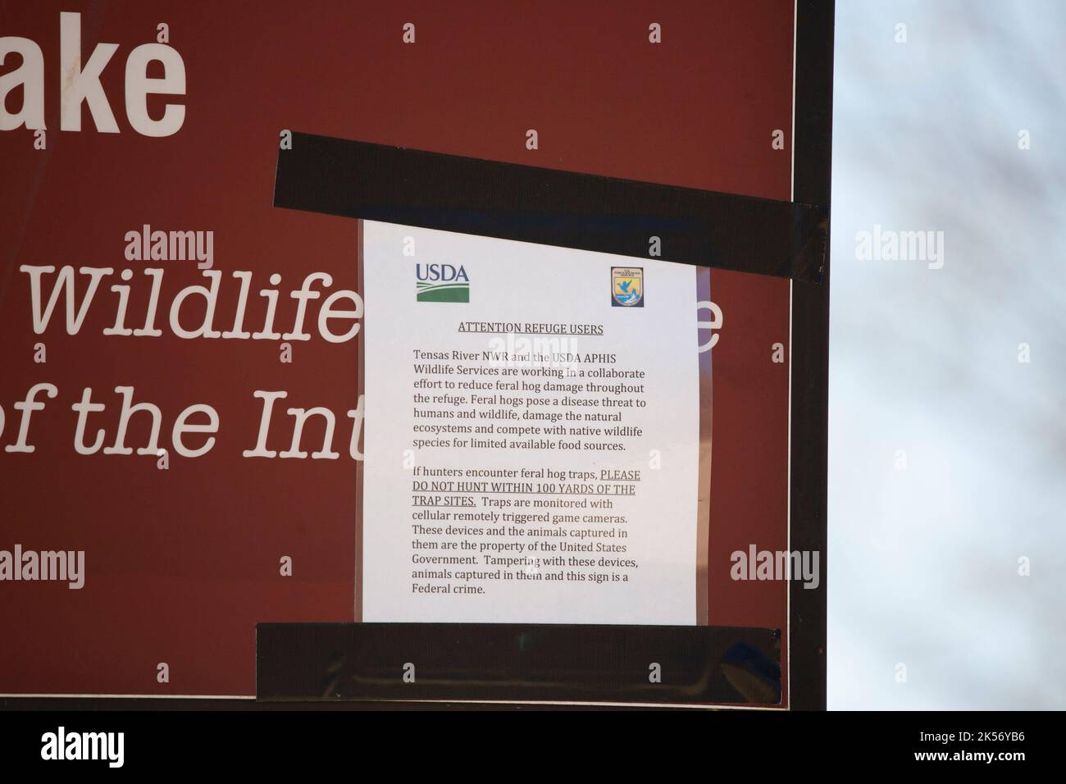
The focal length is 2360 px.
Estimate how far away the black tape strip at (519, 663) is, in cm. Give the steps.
Opposite edges: (255, 660), (780, 666)
Physical size ≈ 34.1 cm
Apparent size = √((780 - 255)² + (666 - 660)²) = 525 px
Depth = focal length · physical size / apparent size = 2360 · 34.1 / 525 = 153.3 cm
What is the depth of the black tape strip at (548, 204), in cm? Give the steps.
Opposite edges: (276, 169), (827, 245)
Physical size ≈ 36.1 cm
Apparent size = √((827 - 276)² + (245 - 169)²) = 556 px
Depth = focal length · physical size / apparent size = 2360 · 36.1 / 556 = 153.2 cm
